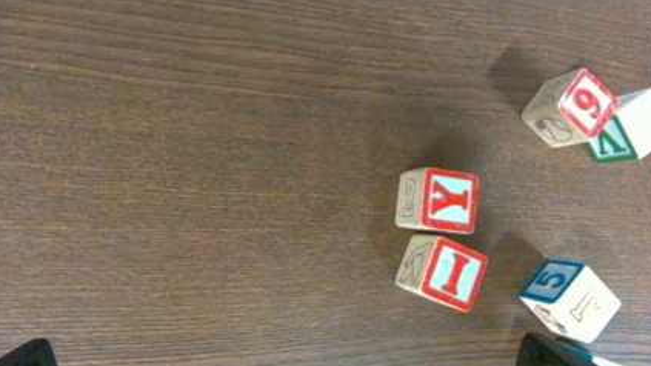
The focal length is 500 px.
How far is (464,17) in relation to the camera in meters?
0.300

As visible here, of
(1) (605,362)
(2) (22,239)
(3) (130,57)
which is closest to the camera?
(2) (22,239)

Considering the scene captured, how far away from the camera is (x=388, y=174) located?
279mm

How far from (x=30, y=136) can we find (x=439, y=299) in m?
0.215

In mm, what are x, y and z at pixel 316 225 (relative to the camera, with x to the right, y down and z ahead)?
(-5, 23, 266)

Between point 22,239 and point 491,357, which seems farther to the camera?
point 491,357

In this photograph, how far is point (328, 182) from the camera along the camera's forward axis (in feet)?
0.885

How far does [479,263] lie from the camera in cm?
25.5

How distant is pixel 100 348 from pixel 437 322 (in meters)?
0.177

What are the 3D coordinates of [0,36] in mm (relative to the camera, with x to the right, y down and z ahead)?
(-158, -72, 231)

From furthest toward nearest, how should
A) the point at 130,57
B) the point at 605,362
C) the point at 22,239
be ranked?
the point at 605,362, the point at 130,57, the point at 22,239

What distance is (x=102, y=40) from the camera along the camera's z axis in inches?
9.60

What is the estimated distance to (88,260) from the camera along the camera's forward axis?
0.234 m

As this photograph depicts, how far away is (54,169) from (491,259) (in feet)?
0.784

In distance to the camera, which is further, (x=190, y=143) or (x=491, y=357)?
(x=491, y=357)

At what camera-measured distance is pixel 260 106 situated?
26.3cm

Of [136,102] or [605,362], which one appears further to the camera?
[605,362]

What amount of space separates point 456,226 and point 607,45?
0.564ft

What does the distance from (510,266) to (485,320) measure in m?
0.034

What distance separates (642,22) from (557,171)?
0.119 meters

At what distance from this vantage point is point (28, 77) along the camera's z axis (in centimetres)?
23.3

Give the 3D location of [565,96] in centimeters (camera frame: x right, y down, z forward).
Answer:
(12.8, -4.6, 27.6)

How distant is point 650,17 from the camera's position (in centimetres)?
33.6
